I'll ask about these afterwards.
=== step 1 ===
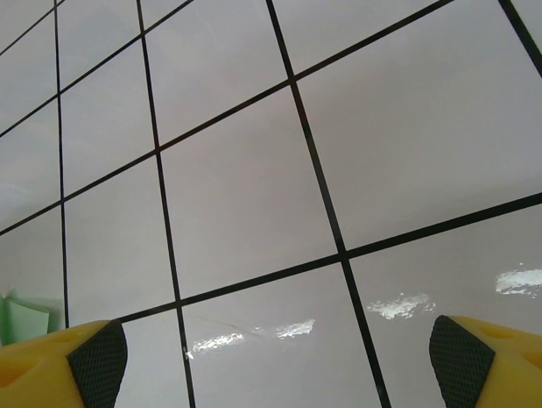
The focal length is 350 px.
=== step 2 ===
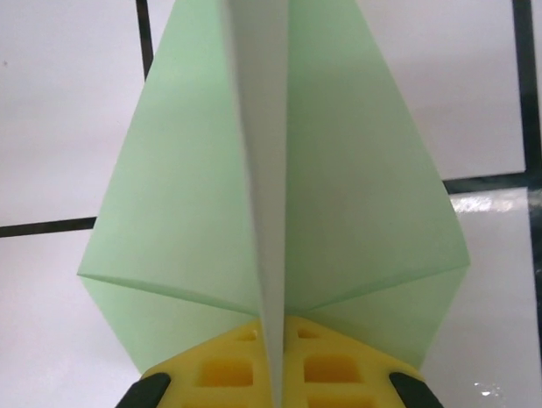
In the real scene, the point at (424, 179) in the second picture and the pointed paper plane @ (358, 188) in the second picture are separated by 1.7 cm, point to point.
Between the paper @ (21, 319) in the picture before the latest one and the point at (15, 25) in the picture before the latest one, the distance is 29.9 cm.
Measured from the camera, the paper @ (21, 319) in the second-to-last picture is 26.0 cm away.
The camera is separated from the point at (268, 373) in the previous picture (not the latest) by 16.5 cm.
